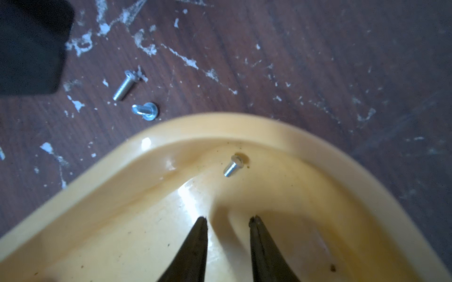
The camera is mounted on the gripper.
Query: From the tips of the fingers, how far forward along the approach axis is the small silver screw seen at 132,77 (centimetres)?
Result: 4.7 centimetres.
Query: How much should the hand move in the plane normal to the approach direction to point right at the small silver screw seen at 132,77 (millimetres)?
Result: 63 millimetres to the left; 74 millimetres up.
